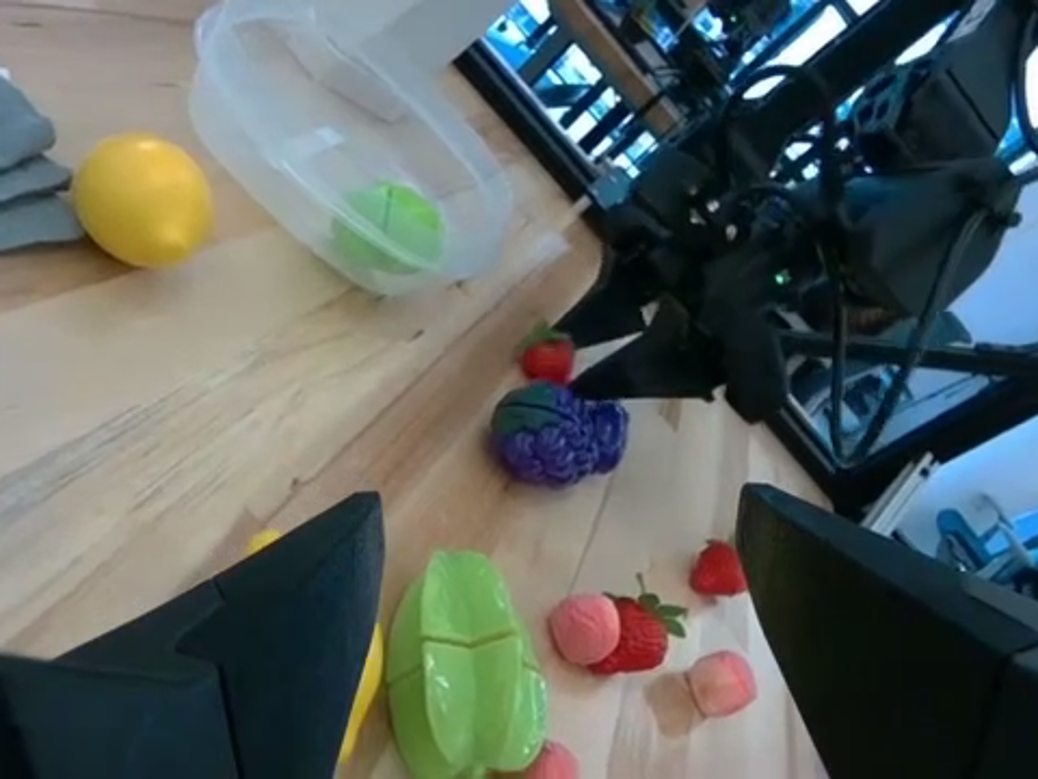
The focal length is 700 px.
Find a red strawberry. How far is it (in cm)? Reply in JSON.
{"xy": [651, 617], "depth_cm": 31.3}
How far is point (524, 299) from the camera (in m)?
0.478
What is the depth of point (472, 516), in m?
0.309
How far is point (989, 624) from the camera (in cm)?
6.2
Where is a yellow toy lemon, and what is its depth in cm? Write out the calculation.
Position in the image: (143, 195)
Edge pixels: (100, 245), (188, 156)
Apparent span = √((188 − 100)² + (245 − 156)²) = 125 px
Physical span ≈ 4.3 cm
Depth = focal length × physical span / apparent span = 700 × 4.3 / 125 = 24.1 cm
